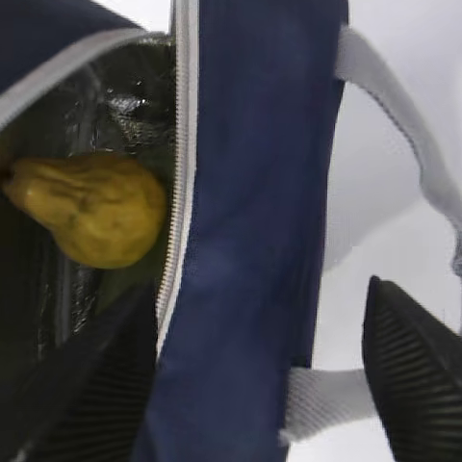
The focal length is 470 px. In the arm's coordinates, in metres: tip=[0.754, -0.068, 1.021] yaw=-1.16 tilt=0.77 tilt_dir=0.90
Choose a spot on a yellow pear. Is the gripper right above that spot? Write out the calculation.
Yellow pear: at (100, 202)
Going straight down, the gripper lands at: (386, 319)
Gap right in the picture ≈ -0.102 m
Gap up in the picture ≈ 0.053 m
Picture right, in the arm's axes = (cos(yaw), sin(yaw)) = (cos(-1.16), sin(-1.16)) = (0.399, -0.917)
Picture up, in the arm's axes = (-sin(yaw), cos(yaw)) = (0.917, 0.399)
Move = gap right × picture right + gap up × picture up = -0.102 × (0.399, -0.917) + 0.053 × (0.917, 0.399) = (0.008, 0.115) m
New position = tip + move = (0.754, -0.068) + (0.008, 0.115) = (0.762, 0.047) m
Length of the move = √(0.008² + 0.115²) = 0.115 m
Lined up (within 0.02 m)? 0.115 ≥ 0.02, so no
